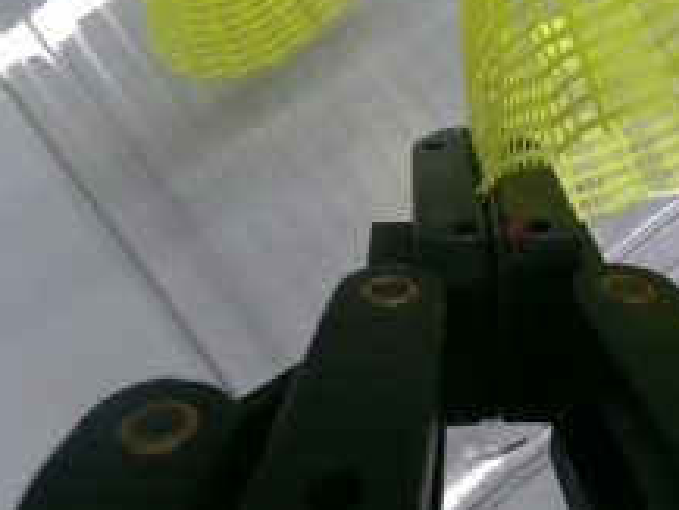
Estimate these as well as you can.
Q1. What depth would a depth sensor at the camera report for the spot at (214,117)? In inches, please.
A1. 8.0 inches

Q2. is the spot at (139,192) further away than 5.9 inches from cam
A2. yes

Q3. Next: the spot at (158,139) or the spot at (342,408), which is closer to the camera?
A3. the spot at (342,408)

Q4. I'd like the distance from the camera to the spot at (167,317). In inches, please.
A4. 8.1 inches

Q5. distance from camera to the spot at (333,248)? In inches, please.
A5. 8.1 inches

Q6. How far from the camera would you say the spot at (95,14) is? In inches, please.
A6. 7.9 inches

